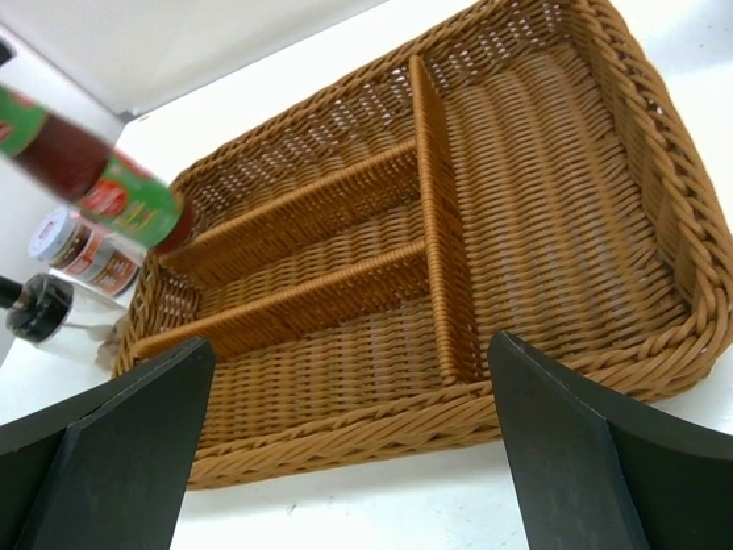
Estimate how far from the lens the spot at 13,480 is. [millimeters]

66 millimeters

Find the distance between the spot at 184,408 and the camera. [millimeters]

125 millimeters

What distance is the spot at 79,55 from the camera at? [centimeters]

78.6 centimeters

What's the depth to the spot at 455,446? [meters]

0.280 meters

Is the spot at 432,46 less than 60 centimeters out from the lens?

yes

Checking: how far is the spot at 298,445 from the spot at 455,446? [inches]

3.4 inches

